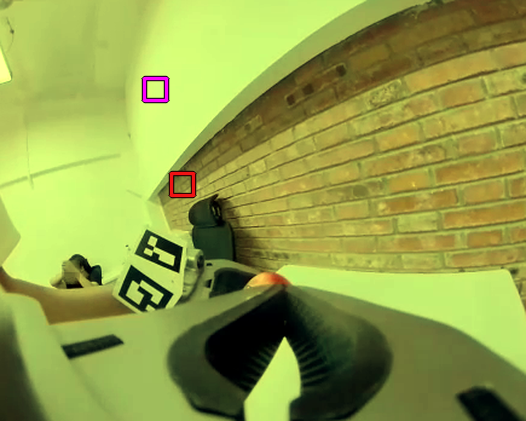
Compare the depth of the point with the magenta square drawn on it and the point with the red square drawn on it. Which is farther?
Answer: the point with the red square drawn on it
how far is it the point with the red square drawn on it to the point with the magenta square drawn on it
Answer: 75.6 cm
